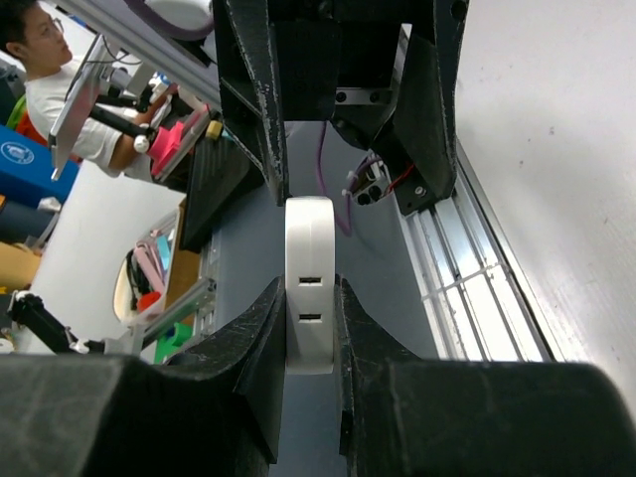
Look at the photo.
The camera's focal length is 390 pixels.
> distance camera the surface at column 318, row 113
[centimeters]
21.4 centimeters
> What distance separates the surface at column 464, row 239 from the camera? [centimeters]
41.1 centimeters
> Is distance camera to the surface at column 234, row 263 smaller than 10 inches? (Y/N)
N
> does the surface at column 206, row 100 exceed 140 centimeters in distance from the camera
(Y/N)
N
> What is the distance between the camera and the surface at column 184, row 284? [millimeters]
1010 millimeters
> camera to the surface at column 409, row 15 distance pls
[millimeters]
185 millimeters
